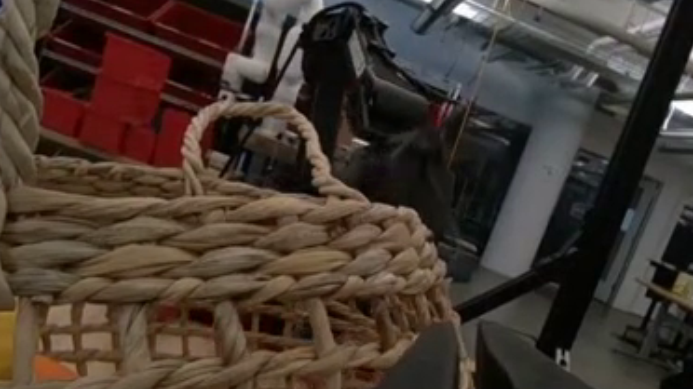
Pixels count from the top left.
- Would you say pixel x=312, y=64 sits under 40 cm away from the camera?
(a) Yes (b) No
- (b) No
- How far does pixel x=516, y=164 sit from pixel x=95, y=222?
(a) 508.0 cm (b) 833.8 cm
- (a) 508.0 cm
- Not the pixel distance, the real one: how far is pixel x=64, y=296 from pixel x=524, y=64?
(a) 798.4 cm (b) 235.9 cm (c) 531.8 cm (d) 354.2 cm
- (c) 531.8 cm
